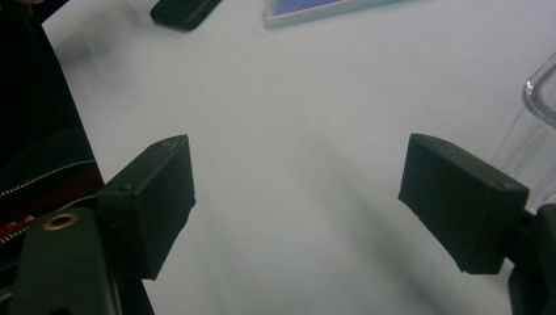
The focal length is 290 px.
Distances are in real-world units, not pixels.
the spot at pixel <513, 227> to the spot at pixel <121, 41> straight line = 382 mm
camera range to the spot at pixel <513, 227> = 66 mm
estimated depth of the spot at pixel <481, 196> = 68 mm
distance camera to the spot at pixel <41, 250> = 57 mm
measured depth of the spot at pixel <332, 260> = 138 mm
